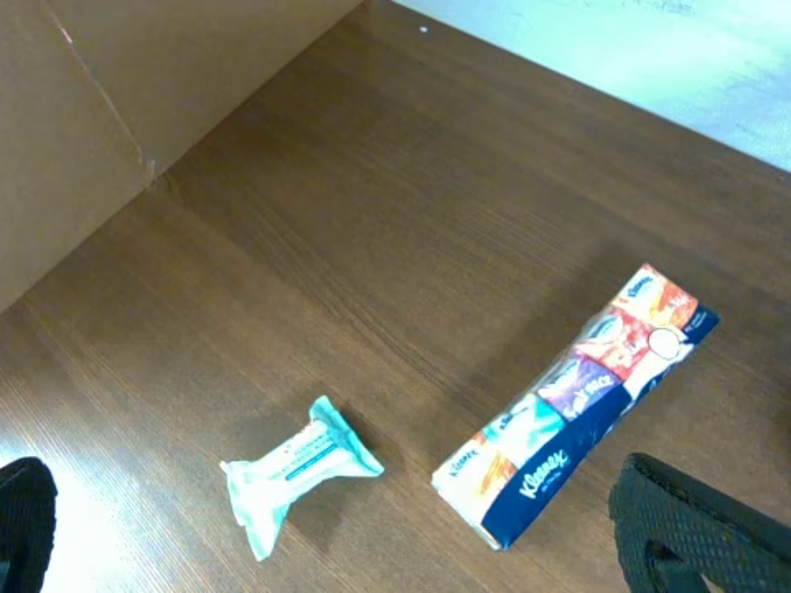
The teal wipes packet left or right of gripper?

Left

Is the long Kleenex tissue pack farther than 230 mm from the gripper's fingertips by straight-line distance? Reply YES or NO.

YES

